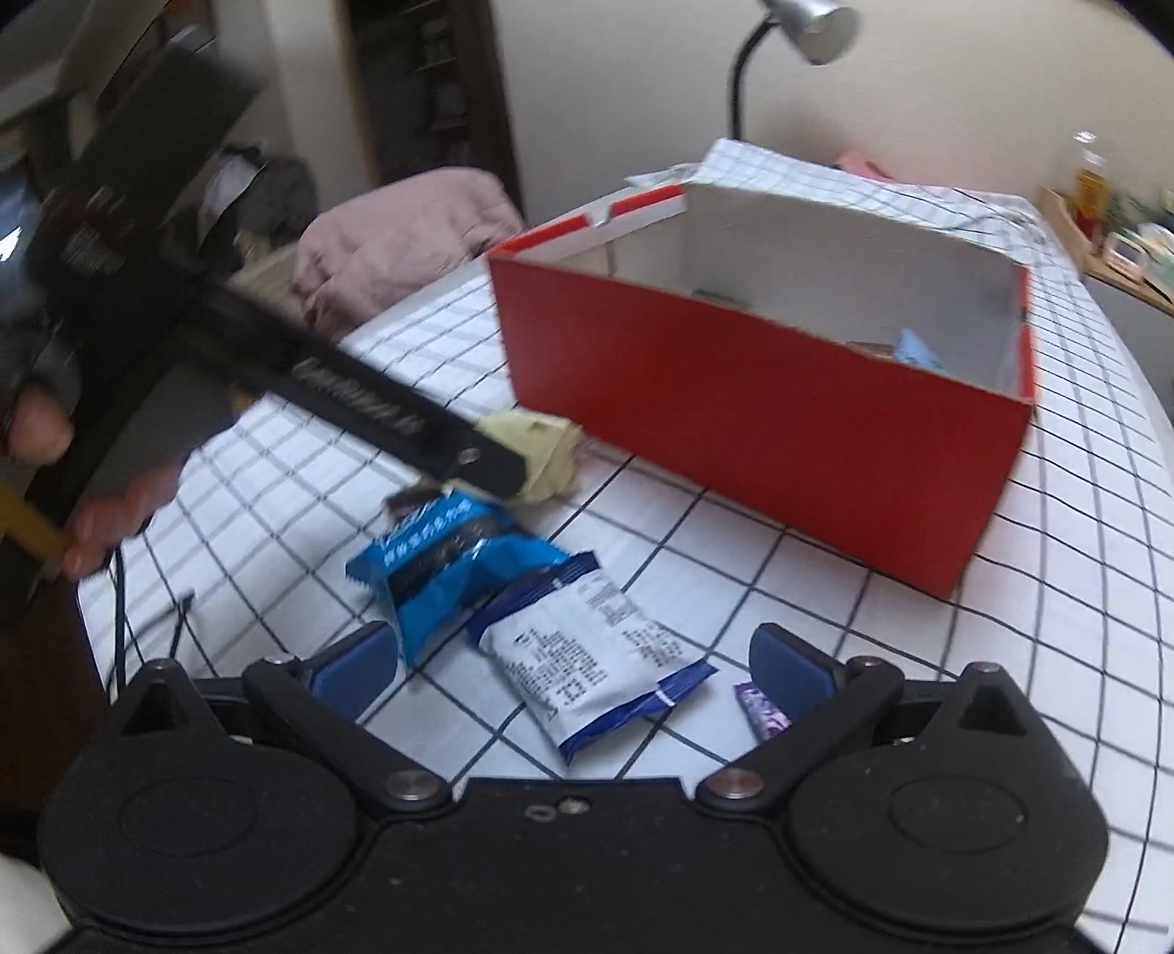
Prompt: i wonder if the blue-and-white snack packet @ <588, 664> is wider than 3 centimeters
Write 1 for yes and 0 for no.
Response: 1

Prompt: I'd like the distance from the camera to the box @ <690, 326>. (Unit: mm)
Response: 217 millimeters or so.

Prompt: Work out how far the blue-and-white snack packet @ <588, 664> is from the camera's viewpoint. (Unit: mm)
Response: Close to 195 millimeters.

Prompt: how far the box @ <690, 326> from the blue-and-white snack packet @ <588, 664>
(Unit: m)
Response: The distance is about 0.141 meters.

